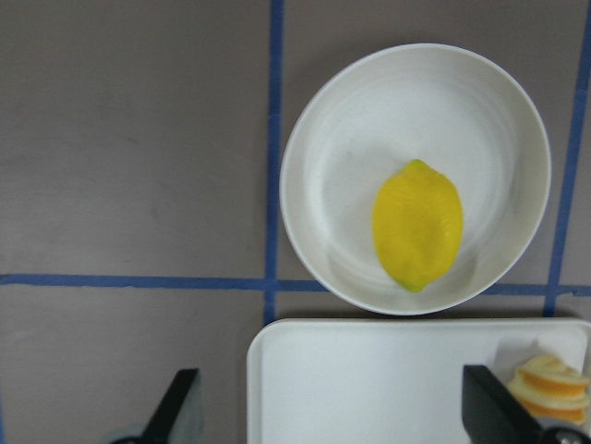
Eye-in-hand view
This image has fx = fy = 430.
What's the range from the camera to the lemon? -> 28.9 centimetres.
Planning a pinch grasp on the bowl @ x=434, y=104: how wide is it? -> 20.0 centimetres.
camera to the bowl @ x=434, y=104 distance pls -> 32.4 centimetres.
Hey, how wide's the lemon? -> 7.2 centimetres.
